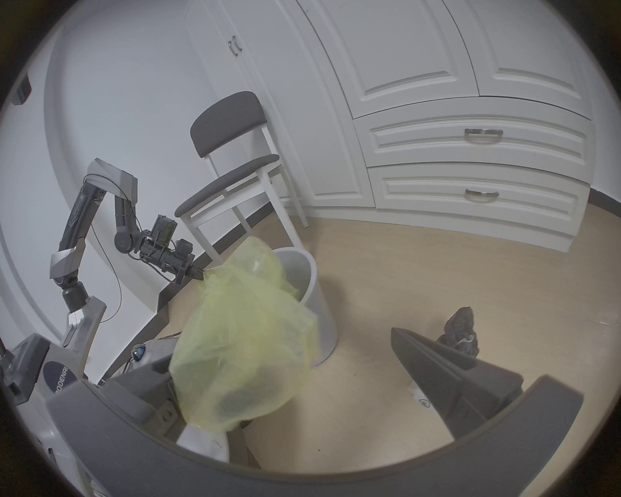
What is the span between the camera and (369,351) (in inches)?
13.83

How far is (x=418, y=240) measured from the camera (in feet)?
1.825

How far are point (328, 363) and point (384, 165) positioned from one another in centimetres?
64.1

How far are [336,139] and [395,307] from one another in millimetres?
618

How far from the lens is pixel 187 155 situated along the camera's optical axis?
90.1 centimetres

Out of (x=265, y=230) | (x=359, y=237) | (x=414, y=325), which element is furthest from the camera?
(x=265, y=230)

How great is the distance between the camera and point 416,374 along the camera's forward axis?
6.1cm

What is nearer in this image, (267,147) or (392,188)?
(392,188)

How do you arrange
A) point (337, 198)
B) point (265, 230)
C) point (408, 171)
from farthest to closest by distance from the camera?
point (265, 230) → point (337, 198) → point (408, 171)

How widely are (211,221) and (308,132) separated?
93.6 centimetres

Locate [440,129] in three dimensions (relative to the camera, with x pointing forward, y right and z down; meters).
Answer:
(0.332, 0.364, -0.332)

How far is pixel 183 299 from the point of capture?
0.890 meters

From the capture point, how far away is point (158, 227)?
1.002 feet

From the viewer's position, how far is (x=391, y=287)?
1.531 feet

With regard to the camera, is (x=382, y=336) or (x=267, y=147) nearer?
(x=382, y=336)

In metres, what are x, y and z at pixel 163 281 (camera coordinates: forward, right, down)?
(0.930, -1.024, 0.224)

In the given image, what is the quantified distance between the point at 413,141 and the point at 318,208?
61.3 centimetres

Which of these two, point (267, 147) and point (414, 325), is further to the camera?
point (267, 147)

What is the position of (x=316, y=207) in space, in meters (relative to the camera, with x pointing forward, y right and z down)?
(0.950, 0.037, -0.239)

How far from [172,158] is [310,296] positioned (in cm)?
128.6

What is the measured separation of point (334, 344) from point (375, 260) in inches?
12.71

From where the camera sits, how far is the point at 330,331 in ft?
1.173

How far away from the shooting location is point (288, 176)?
90.1cm
